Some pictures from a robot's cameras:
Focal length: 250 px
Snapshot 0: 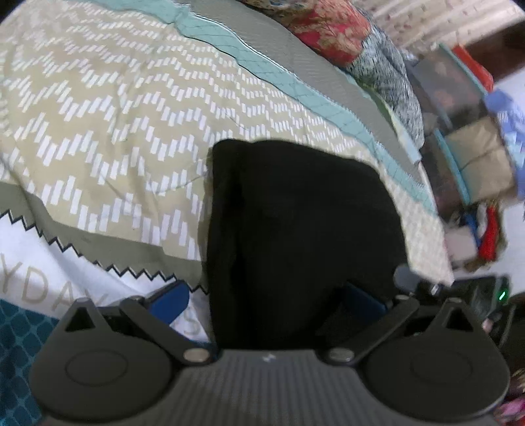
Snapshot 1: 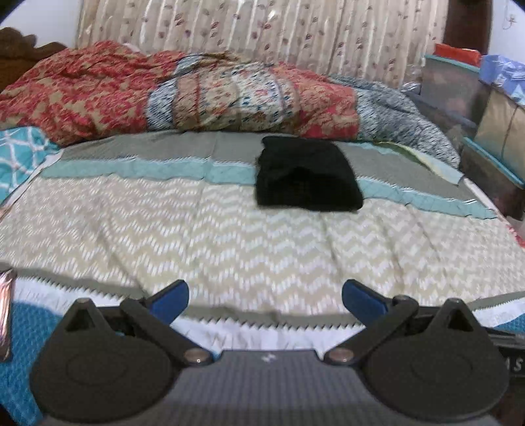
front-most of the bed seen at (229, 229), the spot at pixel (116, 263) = the spot at pixel (116, 263)
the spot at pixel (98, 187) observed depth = 40.0 centimetres
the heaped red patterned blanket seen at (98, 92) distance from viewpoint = 58.6 centimetres
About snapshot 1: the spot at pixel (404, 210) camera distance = 48.3 centimetres
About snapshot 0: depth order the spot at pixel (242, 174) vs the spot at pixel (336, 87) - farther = the spot at pixel (336, 87)
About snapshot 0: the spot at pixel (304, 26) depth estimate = 45.1 centimetres
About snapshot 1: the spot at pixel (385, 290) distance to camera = 31.2 centimetres
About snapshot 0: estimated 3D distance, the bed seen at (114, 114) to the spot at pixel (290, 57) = 39.3 centimetres
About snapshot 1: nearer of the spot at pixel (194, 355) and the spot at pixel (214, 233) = the spot at pixel (194, 355)
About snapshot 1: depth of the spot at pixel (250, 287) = 29.5 centimetres
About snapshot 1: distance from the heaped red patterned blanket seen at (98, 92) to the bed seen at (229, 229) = 72.8 centimetres
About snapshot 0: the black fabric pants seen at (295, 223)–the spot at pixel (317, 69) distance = 48.1 centimetres
